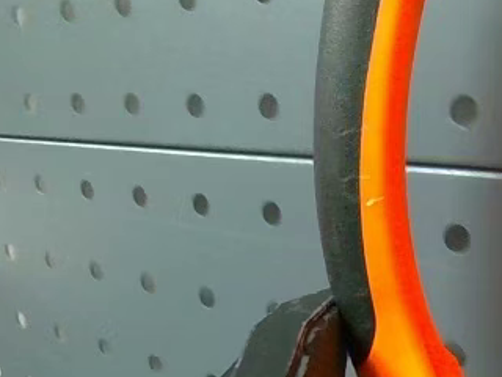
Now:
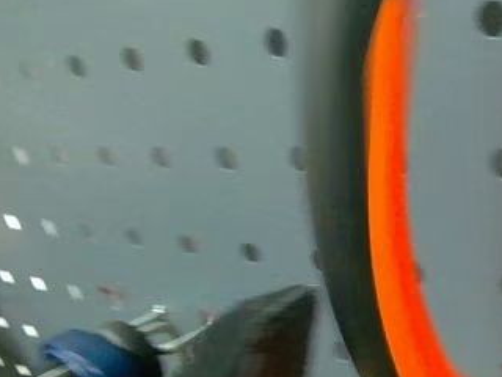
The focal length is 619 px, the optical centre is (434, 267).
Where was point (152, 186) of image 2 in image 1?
out of view
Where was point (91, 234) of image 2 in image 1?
out of view
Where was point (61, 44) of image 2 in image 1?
[84, 245]
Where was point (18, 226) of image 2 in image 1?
out of view
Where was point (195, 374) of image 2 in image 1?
on the gripper
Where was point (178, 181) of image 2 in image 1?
out of view
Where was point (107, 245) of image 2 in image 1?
out of view
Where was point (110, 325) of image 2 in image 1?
out of view
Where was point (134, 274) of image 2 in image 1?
out of view
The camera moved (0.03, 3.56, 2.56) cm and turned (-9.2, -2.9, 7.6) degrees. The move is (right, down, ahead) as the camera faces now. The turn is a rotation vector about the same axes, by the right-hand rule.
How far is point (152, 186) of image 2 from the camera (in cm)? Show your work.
Match in image 1: out of view, so can't triangulate
Depth ≈ 16.6 cm
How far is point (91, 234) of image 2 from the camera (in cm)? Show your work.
Match in image 1: out of view, so can't triangulate
Depth ≈ 18.9 cm
